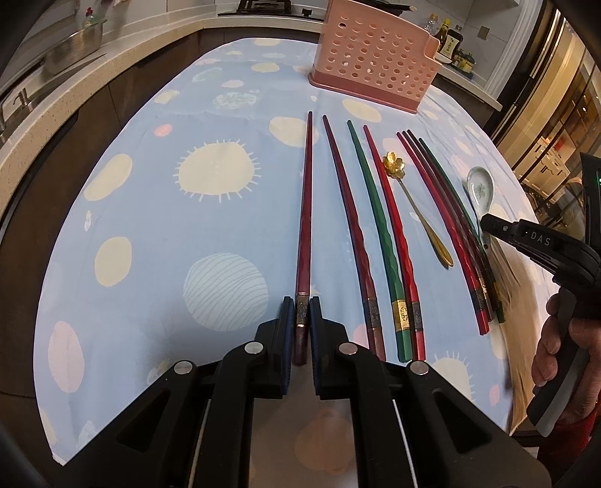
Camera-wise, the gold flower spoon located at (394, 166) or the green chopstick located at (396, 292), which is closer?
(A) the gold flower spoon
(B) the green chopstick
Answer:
(B) the green chopstick
